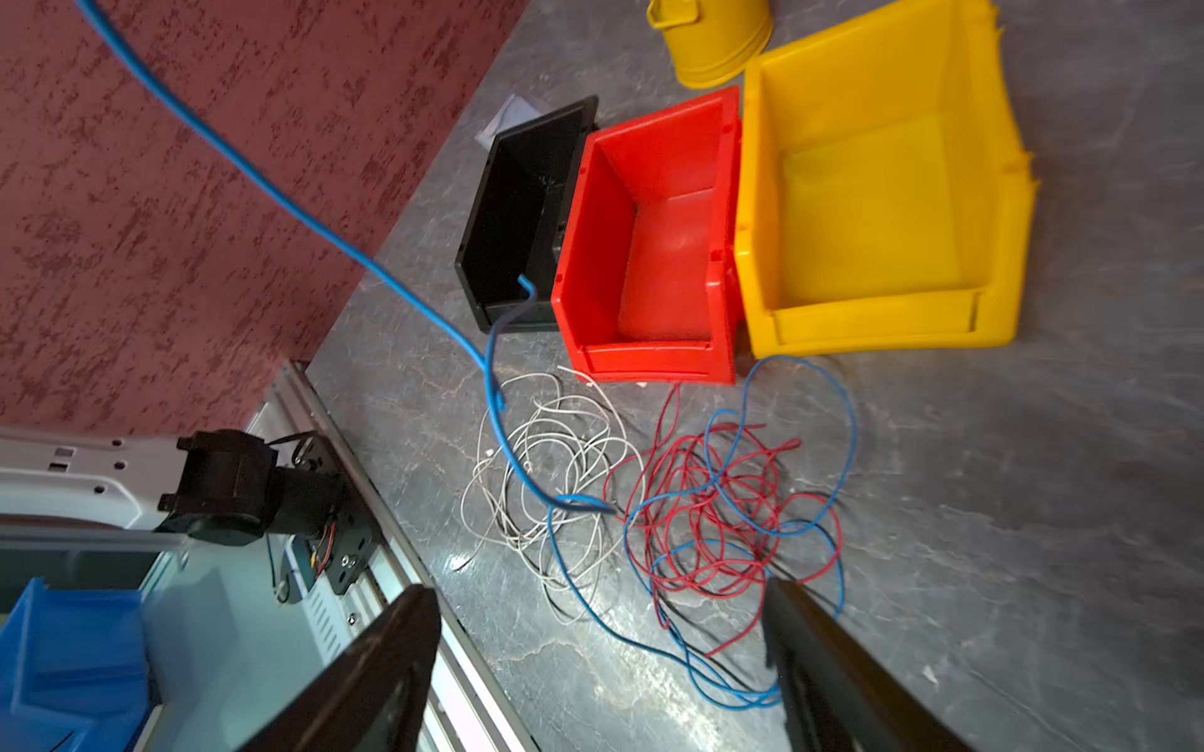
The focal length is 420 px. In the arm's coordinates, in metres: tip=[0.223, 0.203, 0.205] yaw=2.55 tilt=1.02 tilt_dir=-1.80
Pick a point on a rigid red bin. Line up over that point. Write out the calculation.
Rigid red bin: at (646, 291)
Going straight down, the gripper lands at: (764, 599)
Error right in the picture ~ -0.058 m
Error up in the picture ~ 0.216 m
Picture right, in the arm's axes = (cos(yaw), sin(yaw)) = (cos(2.55), sin(2.55)) = (-0.830, 0.558)
Picture up, in the arm's axes = (-sin(yaw), cos(yaw)) = (-0.558, -0.830)
Move = error right * picture right + error up * picture up = -0.058 * (-0.830, 0.558) + 0.216 * (-0.558, -0.830) = (-0.072, -0.212) m
Target = tip + move = (0.223, 0.203) + (-0.072, -0.212) = (0.151, -0.009) m
Distance to move = sqrt((-0.072)**2 + (-0.212)**2) = 0.224 m
Lined up before moving (within 0.02 m)? 0.224 >= 0.02, so no
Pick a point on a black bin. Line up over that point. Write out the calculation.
Black bin: at (512, 241)
Going straight down, the gripper lands at: (764, 599)
Error right in the picture ~ -0.188 m
Error up in the picture ~ 0.299 m
Picture right, in the arm's axes = (cos(yaw), sin(yaw)) = (cos(2.55), sin(2.55)) = (-0.830, 0.558)
Picture up, in the arm's axes = (-sin(yaw), cos(yaw)) = (-0.558, -0.830)
Move = error right * picture right + error up * picture up = -0.188 * (-0.830, 0.558) + 0.299 * (-0.558, -0.830) = (-0.011, -0.353) m
Target = tip + move = (0.223, 0.203) + (-0.011, -0.353) = (0.212, -0.150) m
Distance to move = sqrt((-0.011)**2 + (-0.353)**2) = 0.353 m
Lined up before moving (within 0.02 m)? 0.353 >= 0.02, so no
